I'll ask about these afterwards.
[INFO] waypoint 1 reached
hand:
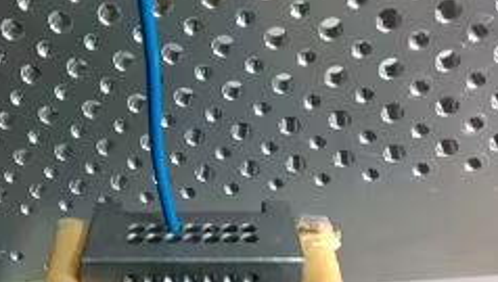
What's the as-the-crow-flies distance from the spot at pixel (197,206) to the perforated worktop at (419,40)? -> 119 mm.
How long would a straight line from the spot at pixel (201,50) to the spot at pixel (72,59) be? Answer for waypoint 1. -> 52 mm.
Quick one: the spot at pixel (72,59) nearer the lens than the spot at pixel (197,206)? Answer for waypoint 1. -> Yes.
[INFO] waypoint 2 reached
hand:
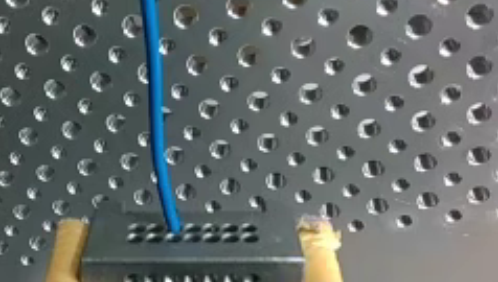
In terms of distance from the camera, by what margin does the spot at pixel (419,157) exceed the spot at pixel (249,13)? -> 37 mm.
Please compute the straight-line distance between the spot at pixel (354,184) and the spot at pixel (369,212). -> 16 mm.
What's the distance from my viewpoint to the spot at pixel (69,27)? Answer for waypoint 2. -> 236 mm.
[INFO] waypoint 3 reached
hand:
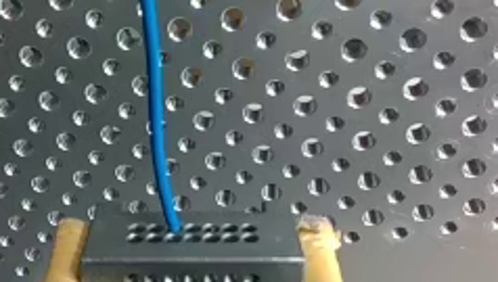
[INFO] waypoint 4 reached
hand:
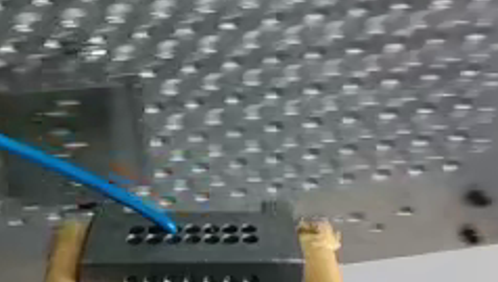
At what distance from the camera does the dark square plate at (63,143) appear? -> 297 mm.
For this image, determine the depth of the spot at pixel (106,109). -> 293 mm.
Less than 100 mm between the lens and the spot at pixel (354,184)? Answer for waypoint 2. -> No.
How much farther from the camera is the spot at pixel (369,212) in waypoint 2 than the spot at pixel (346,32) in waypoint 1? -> 41 mm.
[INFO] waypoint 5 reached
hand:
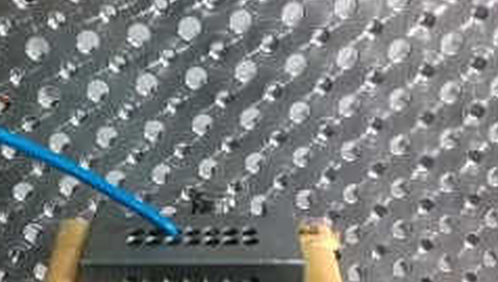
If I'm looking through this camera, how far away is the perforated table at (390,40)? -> 261 mm.
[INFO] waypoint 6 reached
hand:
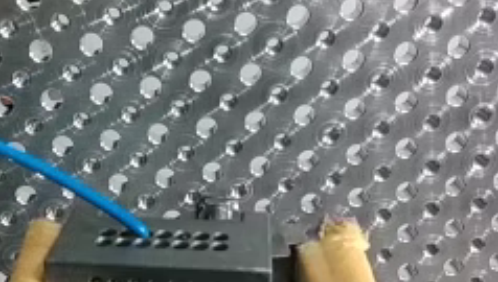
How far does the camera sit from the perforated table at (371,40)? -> 260 mm.
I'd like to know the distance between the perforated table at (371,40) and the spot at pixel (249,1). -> 52 mm.
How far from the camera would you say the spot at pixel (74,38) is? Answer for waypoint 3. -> 235 mm.
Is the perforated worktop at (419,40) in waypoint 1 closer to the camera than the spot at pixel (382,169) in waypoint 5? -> Yes.
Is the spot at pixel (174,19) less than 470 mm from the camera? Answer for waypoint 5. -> Yes.
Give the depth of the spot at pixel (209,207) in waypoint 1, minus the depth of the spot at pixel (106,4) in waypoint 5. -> 45 mm.
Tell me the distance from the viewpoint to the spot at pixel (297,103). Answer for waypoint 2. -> 251 mm.
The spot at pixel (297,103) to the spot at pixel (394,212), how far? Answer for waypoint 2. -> 68 mm.
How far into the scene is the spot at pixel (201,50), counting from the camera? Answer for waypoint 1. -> 243 mm.
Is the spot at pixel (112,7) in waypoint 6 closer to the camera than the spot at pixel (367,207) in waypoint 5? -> Yes.
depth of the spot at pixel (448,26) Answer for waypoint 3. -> 229 mm.
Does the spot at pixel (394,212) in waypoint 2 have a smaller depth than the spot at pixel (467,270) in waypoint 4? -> Yes.
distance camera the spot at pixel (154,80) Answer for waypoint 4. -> 290 mm.
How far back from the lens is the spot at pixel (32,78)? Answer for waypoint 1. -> 255 mm.
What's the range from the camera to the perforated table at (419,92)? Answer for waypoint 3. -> 245 mm.
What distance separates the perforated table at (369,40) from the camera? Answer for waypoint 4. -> 303 mm.
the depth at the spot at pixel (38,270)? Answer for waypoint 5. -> 276 mm.
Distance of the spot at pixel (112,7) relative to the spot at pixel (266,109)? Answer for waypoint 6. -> 75 mm.
